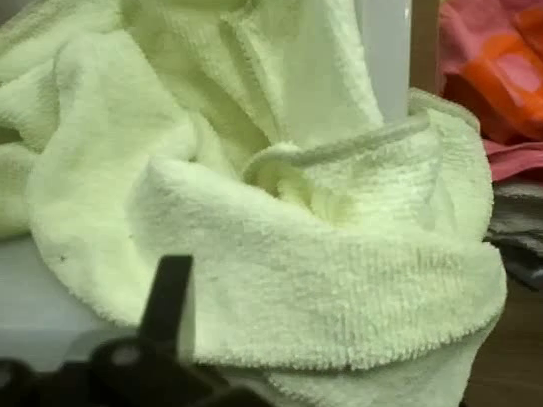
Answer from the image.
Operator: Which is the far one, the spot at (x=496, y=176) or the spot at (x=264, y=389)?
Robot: Looks like the spot at (x=496, y=176).
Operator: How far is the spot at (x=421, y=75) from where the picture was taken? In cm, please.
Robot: I'd say 27.1 cm.
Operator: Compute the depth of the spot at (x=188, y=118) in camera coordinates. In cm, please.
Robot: Roughly 26.9 cm.
